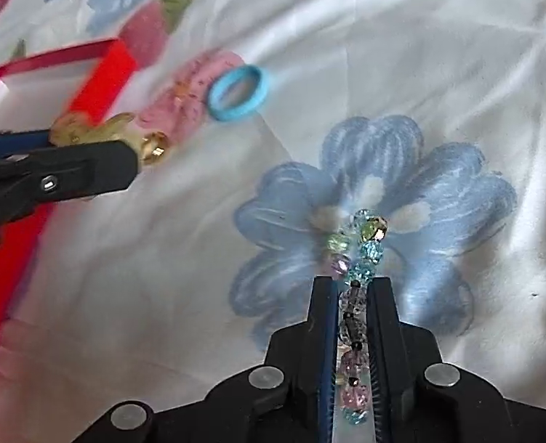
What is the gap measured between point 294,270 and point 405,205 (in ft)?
0.16

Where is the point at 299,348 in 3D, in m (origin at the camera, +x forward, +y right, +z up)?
(0.090, 0.005, -0.026)

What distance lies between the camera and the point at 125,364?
0.17 meters

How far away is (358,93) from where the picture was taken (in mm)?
197

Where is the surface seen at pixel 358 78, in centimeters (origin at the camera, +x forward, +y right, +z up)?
(20.1, 3.9, 6.8)

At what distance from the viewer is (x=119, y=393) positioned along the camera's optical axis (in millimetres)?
158

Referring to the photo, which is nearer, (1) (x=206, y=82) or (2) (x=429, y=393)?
(2) (x=429, y=393)

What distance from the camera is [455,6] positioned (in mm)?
201

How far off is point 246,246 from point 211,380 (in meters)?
0.06

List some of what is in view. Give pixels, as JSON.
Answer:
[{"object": "pastel beaded bracelet", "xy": [358, 258]}]

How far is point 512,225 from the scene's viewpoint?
0.441 feet

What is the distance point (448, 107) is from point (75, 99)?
20.7 centimetres

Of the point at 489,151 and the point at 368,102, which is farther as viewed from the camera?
the point at 368,102

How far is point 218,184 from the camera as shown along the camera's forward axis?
0.677 ft

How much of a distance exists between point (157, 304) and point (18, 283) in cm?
10.5

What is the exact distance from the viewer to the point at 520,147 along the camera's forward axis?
0.15 m

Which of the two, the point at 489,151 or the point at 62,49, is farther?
the point at 62,49

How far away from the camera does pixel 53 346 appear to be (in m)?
0.19
